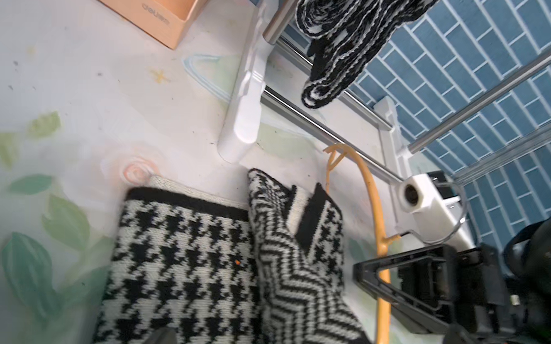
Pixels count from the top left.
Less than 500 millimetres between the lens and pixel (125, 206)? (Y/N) Y
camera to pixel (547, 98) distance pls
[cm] 62.2 centimetres
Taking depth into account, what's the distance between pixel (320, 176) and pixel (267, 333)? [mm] 231 millimetres
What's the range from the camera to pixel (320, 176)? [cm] 42.0 centimetres
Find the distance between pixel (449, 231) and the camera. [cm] 23.3 centimetres
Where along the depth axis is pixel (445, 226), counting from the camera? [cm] 23.5 centimetres
